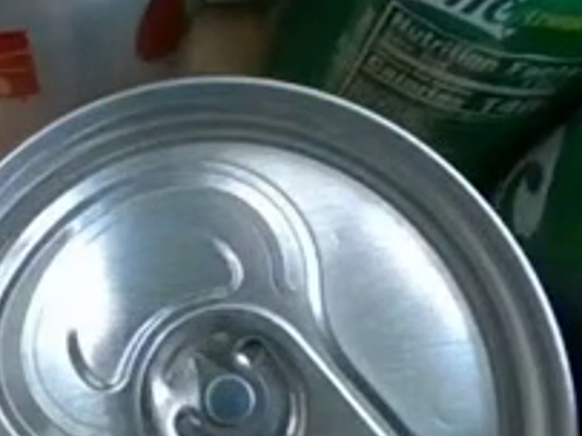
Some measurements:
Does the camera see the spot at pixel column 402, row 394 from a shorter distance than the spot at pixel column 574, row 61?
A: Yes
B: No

A: Yes

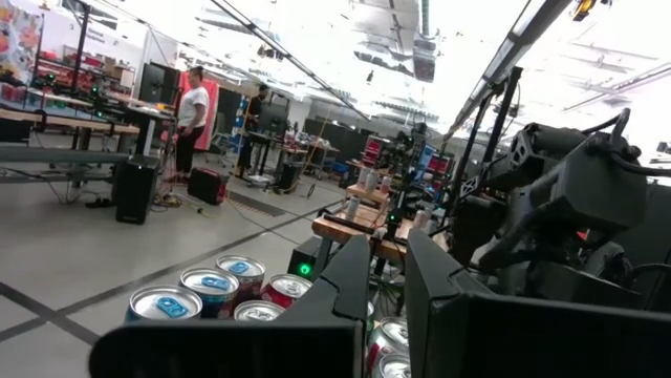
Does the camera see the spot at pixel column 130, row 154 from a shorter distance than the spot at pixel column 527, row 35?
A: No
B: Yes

A: No

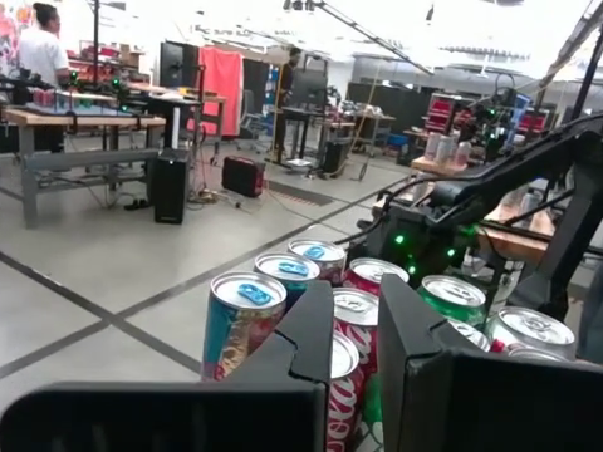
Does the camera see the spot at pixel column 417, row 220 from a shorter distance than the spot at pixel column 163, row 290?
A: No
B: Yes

B: Yes

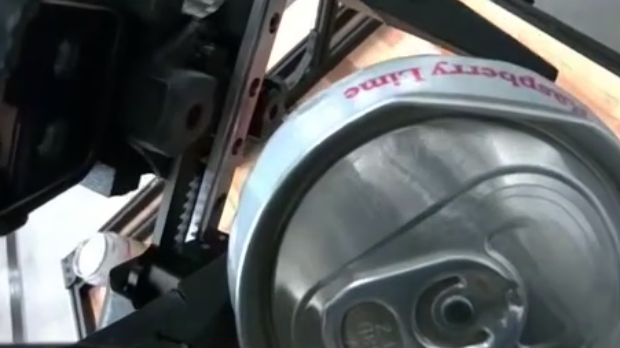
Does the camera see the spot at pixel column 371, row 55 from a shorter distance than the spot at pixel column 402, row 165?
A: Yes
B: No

B: No

